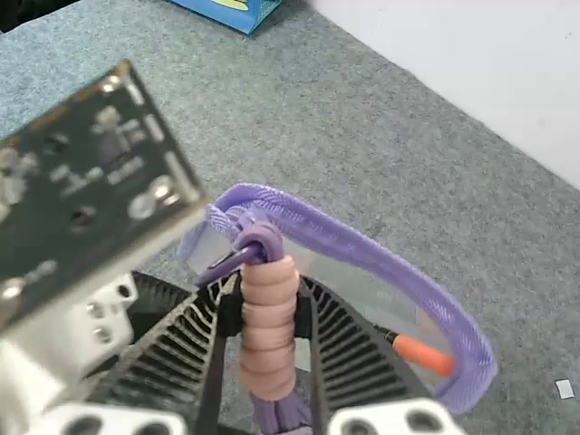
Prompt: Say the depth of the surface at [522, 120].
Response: 455 mm

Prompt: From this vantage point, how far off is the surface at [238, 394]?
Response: 335 mm

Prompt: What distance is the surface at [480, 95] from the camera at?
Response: 473 mm

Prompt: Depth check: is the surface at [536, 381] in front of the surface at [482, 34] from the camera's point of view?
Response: yes

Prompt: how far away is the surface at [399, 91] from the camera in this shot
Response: 506 mm

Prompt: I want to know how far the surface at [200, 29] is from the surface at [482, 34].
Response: 354 mm

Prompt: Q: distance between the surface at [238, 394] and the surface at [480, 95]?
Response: 409 mm

